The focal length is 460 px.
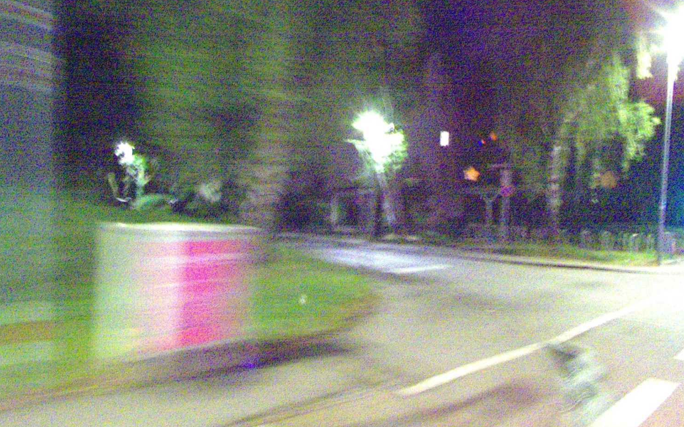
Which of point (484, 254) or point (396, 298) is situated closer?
point (396, 298)

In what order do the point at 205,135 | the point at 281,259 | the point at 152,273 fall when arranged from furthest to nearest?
1. the point at 281,259
2. the point at 205,135
3. the point at 152,273

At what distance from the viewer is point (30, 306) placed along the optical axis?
175 inches

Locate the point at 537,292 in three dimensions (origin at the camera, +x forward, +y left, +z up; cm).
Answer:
(985, -409, -160)

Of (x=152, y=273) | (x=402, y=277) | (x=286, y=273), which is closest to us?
(x=152, y=273)

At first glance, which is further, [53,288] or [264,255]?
[264,255]

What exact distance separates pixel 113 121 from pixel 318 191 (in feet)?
81.1

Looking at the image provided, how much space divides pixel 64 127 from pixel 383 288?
845 cm

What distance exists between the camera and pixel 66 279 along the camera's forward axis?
5437 millimetres

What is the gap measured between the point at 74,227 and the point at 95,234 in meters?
0.39

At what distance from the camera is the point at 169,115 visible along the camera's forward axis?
19.1 feet

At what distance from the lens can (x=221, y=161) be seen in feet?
19.9

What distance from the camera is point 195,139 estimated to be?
586cm

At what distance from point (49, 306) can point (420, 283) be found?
6810 millimetres

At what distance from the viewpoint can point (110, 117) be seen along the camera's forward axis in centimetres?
1110

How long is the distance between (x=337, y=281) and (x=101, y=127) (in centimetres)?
727

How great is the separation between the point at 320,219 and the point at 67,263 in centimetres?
3055

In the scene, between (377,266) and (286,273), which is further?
(377,266)

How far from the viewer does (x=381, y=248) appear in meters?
20.0

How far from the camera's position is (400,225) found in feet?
84.9

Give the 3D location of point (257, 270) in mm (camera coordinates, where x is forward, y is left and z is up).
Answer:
(7372, 1374, -895)

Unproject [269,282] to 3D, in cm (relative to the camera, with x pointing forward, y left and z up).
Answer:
(648, 104, -95)

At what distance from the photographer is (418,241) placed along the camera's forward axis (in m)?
22.5
